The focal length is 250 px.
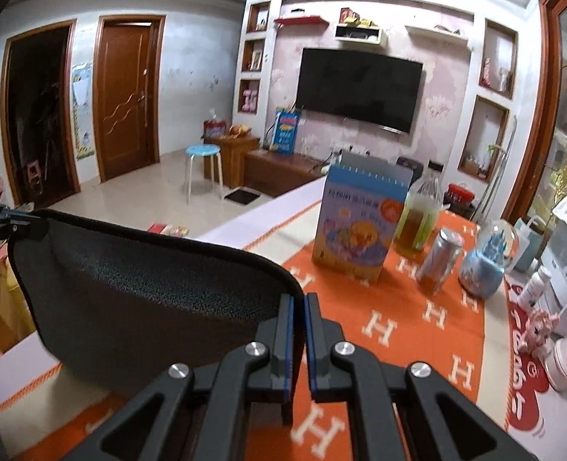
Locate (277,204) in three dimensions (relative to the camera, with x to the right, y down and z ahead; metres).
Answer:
(-0.015, -0.062, 0.600)

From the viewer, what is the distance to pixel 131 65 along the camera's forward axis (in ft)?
7.222

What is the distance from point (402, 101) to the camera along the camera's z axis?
62.48 inches

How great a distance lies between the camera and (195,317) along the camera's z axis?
131 mm

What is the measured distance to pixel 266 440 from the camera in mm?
178

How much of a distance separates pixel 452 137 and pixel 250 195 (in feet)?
6.136

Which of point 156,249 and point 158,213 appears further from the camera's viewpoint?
point 158,213

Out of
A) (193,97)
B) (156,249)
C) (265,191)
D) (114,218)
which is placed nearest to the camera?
(156,249)

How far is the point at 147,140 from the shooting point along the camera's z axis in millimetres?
2905

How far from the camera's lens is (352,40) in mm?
1493

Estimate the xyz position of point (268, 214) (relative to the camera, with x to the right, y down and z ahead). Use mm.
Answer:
(-33, -37, 556)

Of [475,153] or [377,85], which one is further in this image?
[377,85]

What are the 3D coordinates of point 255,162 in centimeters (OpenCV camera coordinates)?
(-27.0, -65.0, 231.0)

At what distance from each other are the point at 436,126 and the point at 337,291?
1.847 metres

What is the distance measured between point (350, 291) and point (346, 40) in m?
2.019

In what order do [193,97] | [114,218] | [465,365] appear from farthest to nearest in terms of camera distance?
[193,97], [114,218], [465,365]

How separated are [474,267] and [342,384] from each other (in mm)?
455

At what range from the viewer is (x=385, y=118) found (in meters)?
1.727

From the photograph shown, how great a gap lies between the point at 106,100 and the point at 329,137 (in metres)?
2.743

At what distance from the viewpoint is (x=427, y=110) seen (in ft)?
5.060

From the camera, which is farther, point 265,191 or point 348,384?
point 265,191

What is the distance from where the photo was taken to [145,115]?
106.93 inches

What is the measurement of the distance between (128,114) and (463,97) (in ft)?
11.900
